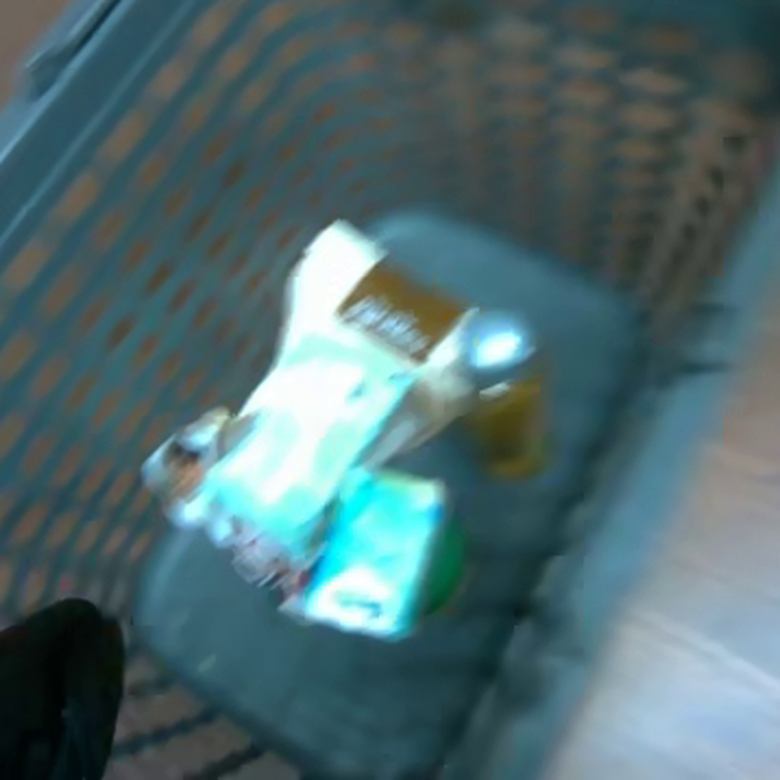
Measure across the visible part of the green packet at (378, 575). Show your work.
Physical span ≈ 7.7 cm
Edges: (349, 633), (429, 480)
Span in pixels = √((429 − 349)² + (633 − 480)²) = 173 px
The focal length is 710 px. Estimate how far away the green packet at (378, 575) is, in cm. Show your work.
Distance from the camera = focal length × physical span ÷ span in pixels = 710 × 7.7 ÷ 173 = 31.6 cm
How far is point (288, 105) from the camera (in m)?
0.377
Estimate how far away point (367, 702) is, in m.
0.419
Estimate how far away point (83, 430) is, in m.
0.362
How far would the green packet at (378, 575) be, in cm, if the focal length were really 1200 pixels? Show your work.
Distance from the camera = focal length × physical span ÷ span in pixels = 1200 × 7.7 ÷ 173 = 53.4 cm
